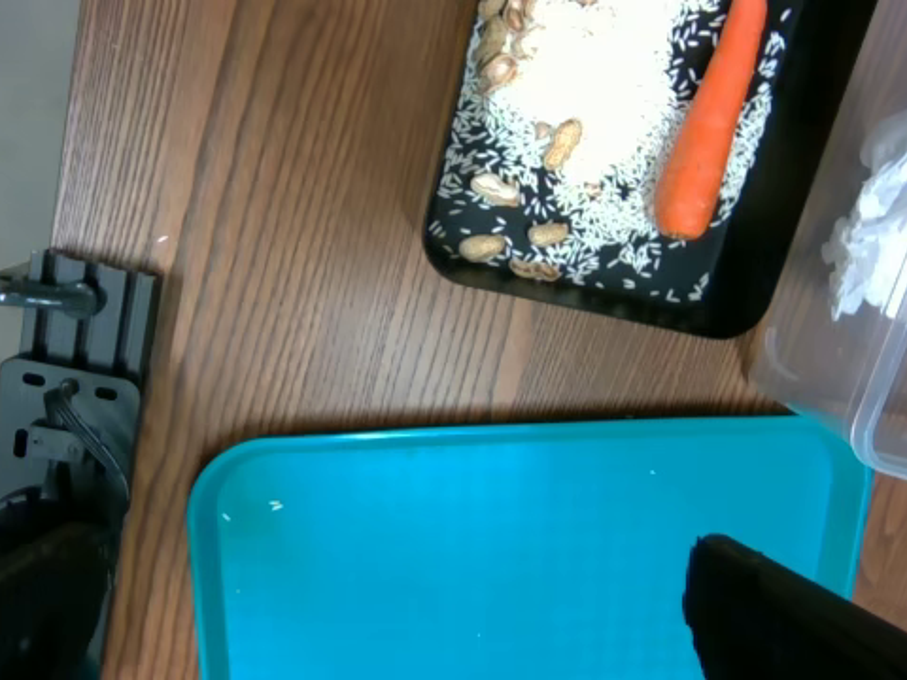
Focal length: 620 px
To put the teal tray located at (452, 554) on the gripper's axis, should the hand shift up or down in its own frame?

down

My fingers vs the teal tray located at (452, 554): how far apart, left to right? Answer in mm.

right: 34 millimetres

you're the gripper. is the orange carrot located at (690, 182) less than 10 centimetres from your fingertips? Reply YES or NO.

NO

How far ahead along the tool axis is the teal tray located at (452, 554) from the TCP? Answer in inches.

8.3 inches

